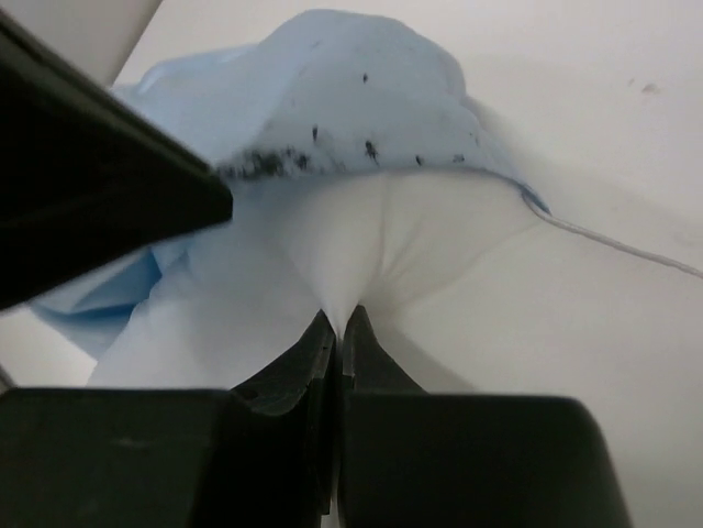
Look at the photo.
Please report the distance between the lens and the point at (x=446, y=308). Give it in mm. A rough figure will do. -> 316
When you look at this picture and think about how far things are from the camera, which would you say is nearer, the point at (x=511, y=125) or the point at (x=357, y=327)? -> point at (x=357, y=327)
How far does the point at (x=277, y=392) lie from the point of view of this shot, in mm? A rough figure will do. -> 78
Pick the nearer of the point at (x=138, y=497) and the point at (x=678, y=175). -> point at (x=138, y=497)
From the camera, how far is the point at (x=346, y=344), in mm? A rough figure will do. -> 108
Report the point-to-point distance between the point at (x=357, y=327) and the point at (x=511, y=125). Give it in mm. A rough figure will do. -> 303
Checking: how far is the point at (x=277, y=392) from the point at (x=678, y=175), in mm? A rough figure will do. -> 348
